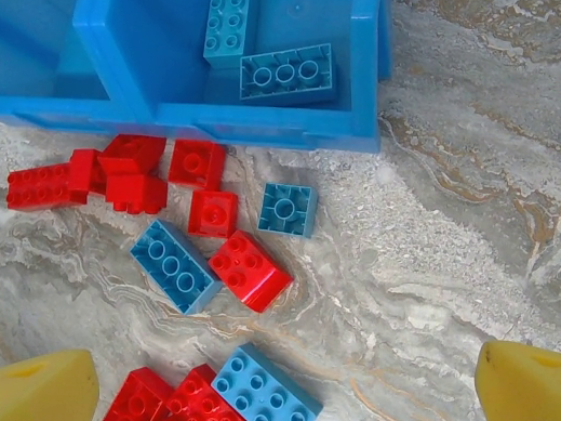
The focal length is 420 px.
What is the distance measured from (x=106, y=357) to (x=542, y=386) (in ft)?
1.023

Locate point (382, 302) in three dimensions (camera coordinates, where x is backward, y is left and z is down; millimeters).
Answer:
(-265, -64, 58)

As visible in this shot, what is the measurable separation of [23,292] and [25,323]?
25 mm

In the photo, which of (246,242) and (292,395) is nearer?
(292,395)

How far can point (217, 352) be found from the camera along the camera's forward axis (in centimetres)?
29.1

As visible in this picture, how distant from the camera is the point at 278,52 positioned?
11.08 inches

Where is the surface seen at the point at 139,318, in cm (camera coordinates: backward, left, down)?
(-31.3, 10.4, 8.0)

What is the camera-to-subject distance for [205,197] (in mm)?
297

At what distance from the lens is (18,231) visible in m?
0.361

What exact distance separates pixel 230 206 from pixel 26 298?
199 mm

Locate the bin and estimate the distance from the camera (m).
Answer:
[248, 122], 0.247 m

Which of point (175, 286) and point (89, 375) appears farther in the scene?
point (175, 286)

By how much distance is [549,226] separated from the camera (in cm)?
24.4

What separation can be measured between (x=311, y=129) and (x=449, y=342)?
0.149 metres

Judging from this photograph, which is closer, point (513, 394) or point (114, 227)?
point (513, 394)

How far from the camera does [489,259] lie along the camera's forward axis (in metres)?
0.251

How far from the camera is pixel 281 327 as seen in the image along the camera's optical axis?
0.281 meters

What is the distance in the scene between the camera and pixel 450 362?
0.815 ft
